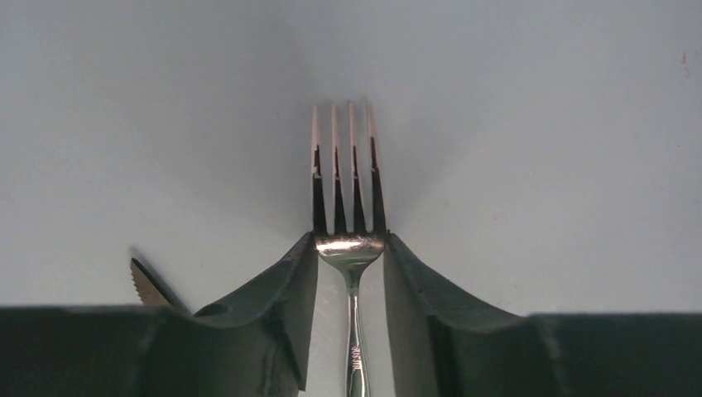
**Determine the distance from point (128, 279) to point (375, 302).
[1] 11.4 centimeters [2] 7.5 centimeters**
[1]

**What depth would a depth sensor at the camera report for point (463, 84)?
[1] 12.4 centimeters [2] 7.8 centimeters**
[1]

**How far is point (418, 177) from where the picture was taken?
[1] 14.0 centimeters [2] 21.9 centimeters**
[1]

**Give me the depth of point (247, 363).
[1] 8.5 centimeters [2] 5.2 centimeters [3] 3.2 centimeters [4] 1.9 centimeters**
[2]

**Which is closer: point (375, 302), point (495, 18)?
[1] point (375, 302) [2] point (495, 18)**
[2]

